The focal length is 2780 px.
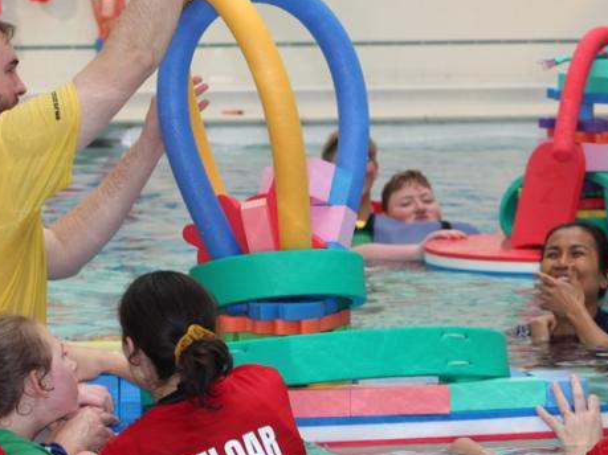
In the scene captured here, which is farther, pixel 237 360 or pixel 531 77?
pixel 531 77

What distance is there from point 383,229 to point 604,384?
4.82 m

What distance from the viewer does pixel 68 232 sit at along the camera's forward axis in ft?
27.1

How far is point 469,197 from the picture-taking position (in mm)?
17996

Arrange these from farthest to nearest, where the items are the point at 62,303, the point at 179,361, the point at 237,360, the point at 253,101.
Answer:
1. the point at 253,101
2. the point at 62,303
3. the point at 237,360
4. the point at 179,361

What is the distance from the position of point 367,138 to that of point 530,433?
1.22m

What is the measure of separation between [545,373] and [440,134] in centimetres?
1500

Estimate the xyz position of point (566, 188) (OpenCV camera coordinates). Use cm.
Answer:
(119, -18, 1259)

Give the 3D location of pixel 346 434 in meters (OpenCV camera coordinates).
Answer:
(0.12, 0.60, 7.99)

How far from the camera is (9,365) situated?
272 inches

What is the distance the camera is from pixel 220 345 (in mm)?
6515

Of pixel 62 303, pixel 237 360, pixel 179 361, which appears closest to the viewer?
pixel 179 361

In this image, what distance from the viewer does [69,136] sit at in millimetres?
7015

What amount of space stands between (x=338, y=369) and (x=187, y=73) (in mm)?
1077

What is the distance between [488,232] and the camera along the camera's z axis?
1587cm

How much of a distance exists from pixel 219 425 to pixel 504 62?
19216mm

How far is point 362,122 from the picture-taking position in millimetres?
8678

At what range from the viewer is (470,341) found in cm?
807

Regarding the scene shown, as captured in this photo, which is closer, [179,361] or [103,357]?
[179,361]

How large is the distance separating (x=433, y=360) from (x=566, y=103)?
4582 mm

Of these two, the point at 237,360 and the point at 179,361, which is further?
the point at 237,360

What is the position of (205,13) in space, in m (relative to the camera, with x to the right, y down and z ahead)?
(-0.30, -0.65, 8.49)

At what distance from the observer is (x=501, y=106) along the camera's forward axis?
964 inches
